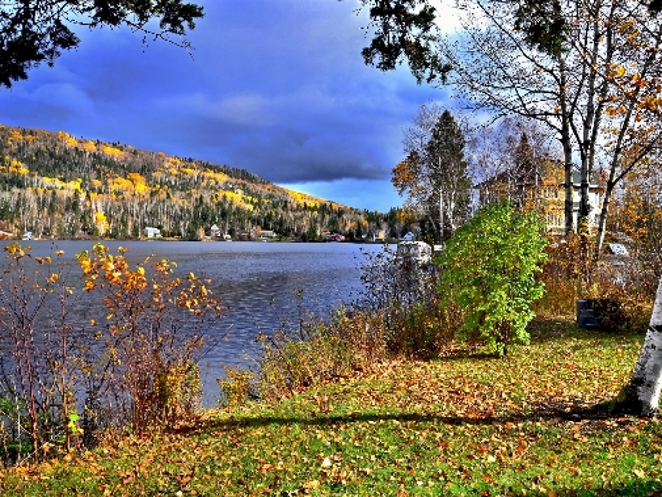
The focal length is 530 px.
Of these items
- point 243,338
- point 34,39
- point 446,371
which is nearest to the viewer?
point 34,39

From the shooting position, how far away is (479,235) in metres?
10.2

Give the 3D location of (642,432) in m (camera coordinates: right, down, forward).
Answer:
(3.60, 2.12, 5.89)

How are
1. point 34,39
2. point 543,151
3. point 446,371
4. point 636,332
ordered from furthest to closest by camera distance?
1. point 543,151
2. point 636,332
3. point 446,371
4. point 34,39

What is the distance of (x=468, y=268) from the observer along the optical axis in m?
10.3

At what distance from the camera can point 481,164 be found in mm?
31066

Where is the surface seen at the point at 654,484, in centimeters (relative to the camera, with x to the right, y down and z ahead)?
(298, 217, 469)

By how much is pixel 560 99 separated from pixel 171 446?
1343 cm

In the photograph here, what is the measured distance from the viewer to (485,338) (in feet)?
35.6

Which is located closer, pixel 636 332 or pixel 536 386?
pixel 536 386

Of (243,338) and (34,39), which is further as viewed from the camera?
(243,338)

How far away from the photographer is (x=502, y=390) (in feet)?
26.2

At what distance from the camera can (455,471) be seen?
5.37 meters

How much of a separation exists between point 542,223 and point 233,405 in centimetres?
687

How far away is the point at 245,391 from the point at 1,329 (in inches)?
405

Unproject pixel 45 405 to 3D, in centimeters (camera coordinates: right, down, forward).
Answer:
(-403, 223, 760)

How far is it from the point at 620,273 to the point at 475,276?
9365 mm

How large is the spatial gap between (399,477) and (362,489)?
447 millimetres

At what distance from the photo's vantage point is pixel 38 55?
19.0ft

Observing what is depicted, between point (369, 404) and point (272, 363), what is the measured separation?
3.37 meters

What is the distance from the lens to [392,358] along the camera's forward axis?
11225 millimetres

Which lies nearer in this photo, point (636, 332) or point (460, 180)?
point (636, 332)

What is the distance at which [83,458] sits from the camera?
6.90 metres
